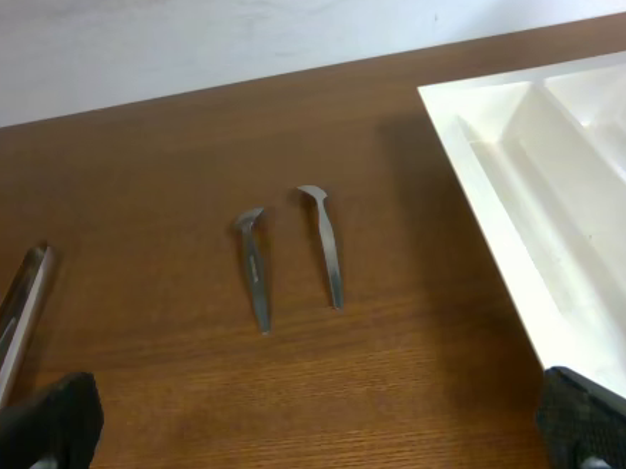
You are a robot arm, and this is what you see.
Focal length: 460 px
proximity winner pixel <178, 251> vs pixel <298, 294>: pixel <298, 294>
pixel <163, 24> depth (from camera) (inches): 21.7
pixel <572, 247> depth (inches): 11.7
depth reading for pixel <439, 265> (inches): 12.1
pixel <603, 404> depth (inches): 2.9
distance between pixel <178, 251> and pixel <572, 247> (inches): 11.2
